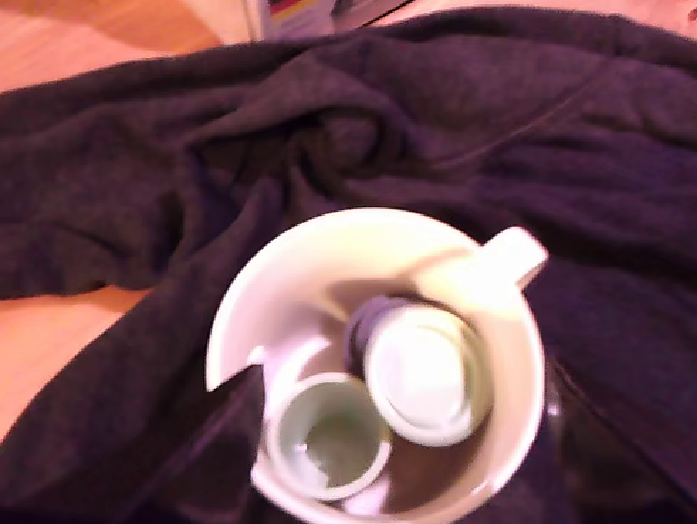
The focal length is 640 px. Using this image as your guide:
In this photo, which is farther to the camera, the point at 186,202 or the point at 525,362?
the point at 186,202

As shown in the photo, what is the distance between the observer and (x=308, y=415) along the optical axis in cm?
18.8

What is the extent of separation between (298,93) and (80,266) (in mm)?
100

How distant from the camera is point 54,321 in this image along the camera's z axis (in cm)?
24.2

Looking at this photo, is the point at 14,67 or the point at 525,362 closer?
the point at 525,362

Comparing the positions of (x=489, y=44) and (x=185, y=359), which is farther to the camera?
(x=489, y=44)

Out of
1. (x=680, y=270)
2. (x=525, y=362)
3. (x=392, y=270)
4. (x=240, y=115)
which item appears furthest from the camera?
(x=680, y=270)

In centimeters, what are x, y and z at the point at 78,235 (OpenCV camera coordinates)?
(-9.9, -1.0, 24.1)

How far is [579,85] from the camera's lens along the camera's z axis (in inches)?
10.16

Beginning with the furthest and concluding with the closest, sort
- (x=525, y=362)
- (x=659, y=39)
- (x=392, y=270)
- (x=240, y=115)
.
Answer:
1. (x=659, y=39)
2. (x=240, y=115)
3. (x=392, y=270)
4. (x=525, y=362)

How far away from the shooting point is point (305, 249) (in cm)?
17.2

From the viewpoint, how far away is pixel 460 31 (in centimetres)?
27.7

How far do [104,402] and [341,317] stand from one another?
0.080 metres

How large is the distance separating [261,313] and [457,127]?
0.428 ft

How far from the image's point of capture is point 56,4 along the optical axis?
1.006ft

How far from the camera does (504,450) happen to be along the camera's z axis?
0.502 ft

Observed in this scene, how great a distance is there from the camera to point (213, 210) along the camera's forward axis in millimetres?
235

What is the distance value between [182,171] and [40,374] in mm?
88

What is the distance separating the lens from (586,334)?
0.805ft

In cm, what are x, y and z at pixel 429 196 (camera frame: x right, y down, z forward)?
(3.2, -2.6, 25.2)

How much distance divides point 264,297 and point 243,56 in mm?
138

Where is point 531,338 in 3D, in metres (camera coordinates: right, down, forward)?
(0.047, 0.019, 0.162)

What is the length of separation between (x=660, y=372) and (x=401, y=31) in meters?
0.172
